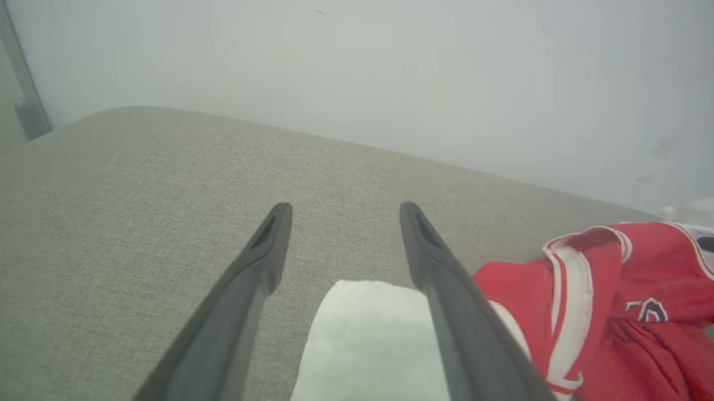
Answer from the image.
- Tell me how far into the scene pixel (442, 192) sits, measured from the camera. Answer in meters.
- Around 0.354 meters.
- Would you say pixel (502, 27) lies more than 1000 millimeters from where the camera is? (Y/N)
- N.
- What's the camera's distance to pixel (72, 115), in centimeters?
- Around 59.8 centimeters.
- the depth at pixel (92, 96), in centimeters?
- Maybe 57.2 centimeters.
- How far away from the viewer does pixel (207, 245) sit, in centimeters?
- About 21.5 centimeters.
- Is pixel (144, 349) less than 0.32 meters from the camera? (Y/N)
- Y.
